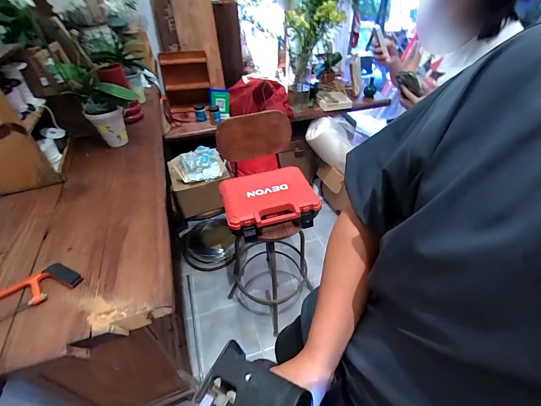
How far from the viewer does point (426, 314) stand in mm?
251

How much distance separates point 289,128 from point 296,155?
3.134 feet

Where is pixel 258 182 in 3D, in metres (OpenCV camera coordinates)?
(-0.050, -0.087, 1.176)

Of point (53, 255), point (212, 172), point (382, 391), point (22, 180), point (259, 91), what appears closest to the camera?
point (382, 391)

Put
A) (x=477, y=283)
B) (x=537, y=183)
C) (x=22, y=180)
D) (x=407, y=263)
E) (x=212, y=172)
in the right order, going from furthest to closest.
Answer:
(x=212, y=172)
(x=22, y=180)
(x=407, y=263)
(x=477, y=283)
(x=537, y=183)

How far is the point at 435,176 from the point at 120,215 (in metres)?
0.769

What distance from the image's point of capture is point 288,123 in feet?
3.934

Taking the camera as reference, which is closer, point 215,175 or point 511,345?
point 511,345

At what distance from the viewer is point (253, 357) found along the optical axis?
4.588 ft

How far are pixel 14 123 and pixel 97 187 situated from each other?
256mm

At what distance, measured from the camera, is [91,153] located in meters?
1.025

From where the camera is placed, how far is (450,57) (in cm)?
101.1

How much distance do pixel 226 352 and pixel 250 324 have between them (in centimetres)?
129.3

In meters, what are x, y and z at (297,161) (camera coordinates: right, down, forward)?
(0.222, -0.339, 2.219)

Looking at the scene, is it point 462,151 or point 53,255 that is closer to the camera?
point 462,151

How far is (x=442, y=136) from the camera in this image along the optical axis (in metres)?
0.238

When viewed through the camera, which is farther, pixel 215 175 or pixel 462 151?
pixel 215 175

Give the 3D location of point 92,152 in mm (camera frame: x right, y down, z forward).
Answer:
(-673, -191, 1030)

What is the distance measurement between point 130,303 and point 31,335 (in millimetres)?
177

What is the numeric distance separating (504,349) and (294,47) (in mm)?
1736

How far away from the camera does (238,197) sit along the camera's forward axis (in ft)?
3.692

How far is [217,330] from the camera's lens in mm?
1504

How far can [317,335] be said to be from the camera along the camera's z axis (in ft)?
1.271
